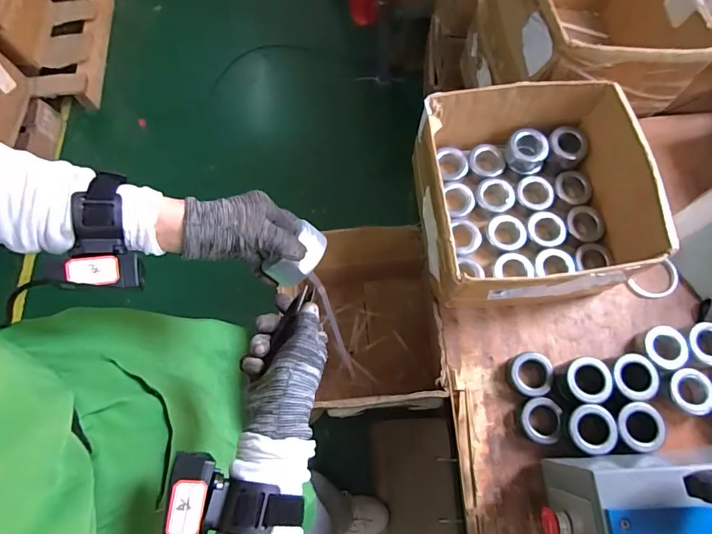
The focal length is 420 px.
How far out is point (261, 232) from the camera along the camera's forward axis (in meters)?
0.401

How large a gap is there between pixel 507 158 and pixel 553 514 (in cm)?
57.4

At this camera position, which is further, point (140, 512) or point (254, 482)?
point (140, 512)

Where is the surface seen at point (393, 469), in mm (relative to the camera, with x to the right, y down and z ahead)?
(110, 581, 1210)

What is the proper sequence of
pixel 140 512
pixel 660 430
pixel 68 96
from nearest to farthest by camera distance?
pixel 140 512
pixel 660 430
pixel 68 96

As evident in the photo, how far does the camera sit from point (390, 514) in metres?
1.174

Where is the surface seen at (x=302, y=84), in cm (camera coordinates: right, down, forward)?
(-21.9, -76.9, 178.7)

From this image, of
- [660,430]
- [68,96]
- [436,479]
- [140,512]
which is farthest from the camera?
[68,96]

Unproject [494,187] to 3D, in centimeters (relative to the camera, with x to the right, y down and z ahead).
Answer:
(25.4, -14.6, 76.1)

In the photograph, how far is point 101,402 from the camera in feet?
1.265

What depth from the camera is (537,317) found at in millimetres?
725

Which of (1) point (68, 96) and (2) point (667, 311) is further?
(1) point (68, 96)

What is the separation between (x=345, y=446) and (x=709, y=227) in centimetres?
103.1

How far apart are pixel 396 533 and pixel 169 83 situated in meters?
1.894

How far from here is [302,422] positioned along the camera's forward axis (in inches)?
13.69

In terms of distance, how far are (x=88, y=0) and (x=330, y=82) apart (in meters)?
0.979

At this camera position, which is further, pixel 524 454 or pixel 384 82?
pixel 384 82

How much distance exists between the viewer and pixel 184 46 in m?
1.822

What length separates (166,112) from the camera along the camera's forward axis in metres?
1.831

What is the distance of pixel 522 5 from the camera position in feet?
2.421

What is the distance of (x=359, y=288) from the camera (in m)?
1.060

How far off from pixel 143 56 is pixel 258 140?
1.882ft

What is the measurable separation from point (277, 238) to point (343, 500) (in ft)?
3.177
